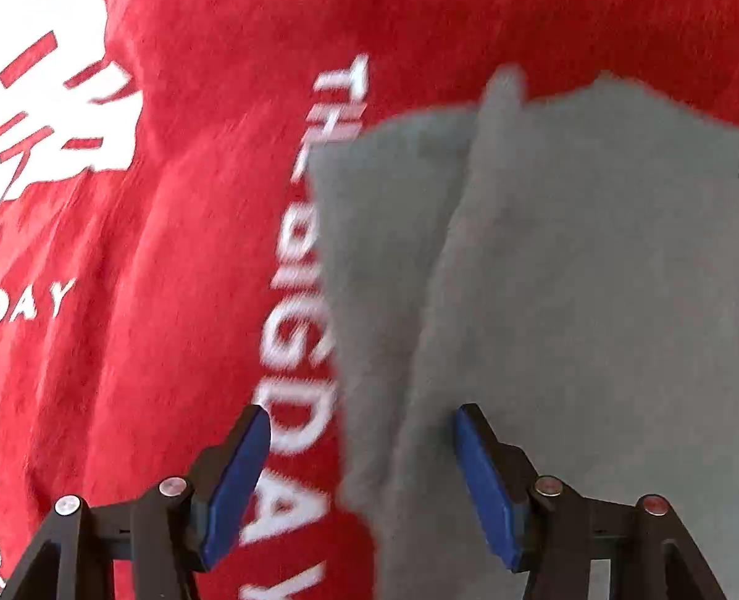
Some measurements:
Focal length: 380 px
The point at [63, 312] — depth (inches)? Approx. 7 inches
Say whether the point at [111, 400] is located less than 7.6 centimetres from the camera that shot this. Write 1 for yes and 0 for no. 0
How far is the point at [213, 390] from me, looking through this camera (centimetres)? Approx. 16 centimetres
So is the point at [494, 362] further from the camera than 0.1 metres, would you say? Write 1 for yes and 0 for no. 1
